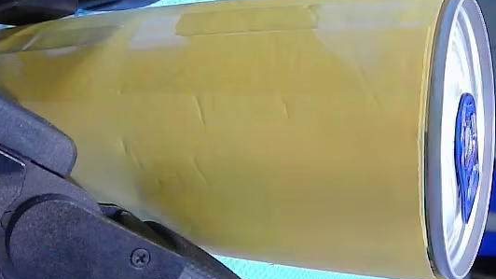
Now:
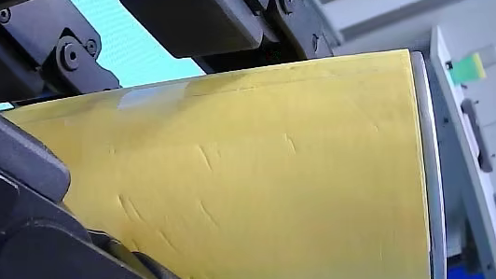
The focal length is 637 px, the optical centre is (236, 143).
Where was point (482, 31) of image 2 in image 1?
out of view
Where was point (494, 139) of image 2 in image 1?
out of view
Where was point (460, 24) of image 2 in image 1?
out of view
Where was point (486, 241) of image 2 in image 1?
out of view
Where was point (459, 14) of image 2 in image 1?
out of view
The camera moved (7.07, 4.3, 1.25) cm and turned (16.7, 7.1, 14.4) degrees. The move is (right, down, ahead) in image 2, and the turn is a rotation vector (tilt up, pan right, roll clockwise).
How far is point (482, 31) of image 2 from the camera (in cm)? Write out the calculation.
Match in image 1: out of view, so can't triangulate
Depth ≈ 214.5 cm
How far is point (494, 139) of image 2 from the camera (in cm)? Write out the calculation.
Match in image 1: out of view, so can't triangulate
Depth ≈ 222.0 cm
